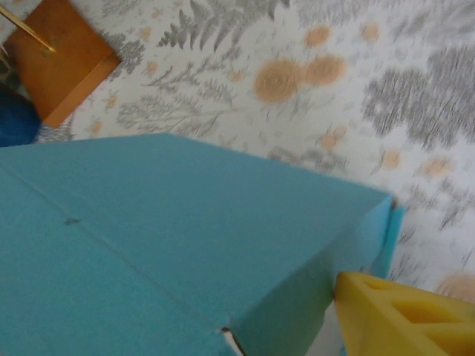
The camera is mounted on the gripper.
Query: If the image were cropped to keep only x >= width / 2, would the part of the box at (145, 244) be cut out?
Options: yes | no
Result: yes
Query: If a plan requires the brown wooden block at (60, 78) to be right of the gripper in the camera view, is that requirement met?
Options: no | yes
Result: no
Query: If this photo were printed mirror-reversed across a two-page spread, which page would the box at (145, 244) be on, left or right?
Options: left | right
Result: right
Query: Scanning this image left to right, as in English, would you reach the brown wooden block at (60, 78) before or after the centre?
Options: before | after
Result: before
